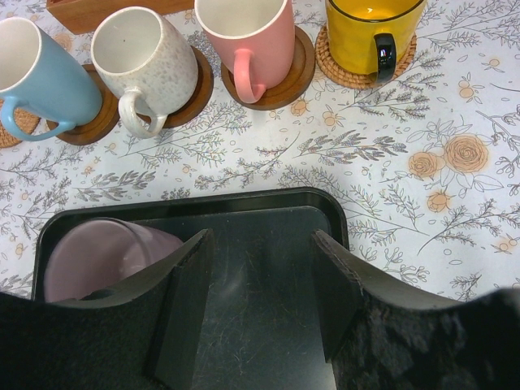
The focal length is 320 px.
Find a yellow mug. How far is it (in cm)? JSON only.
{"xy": [370, 32], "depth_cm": 26.6}
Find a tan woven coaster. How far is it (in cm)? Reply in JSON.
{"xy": [360, 81], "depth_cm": 33.9}
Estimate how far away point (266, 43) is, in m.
0.27
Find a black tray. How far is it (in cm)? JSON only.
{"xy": [261, 337], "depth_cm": 31.0}
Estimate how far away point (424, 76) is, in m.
0.33
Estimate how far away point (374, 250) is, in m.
0.31
